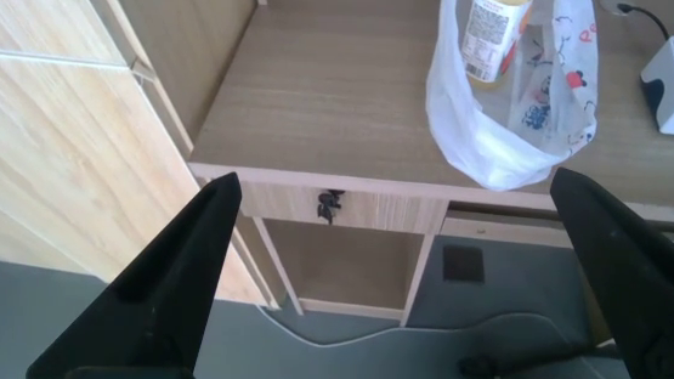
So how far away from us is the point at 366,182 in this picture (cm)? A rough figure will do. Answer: 48 centimetres
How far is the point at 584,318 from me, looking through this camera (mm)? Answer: 1069 millimetres
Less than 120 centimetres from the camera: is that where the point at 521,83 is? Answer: yes
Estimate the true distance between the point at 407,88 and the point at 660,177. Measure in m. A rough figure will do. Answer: 0.33 metres
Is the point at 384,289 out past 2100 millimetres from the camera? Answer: no
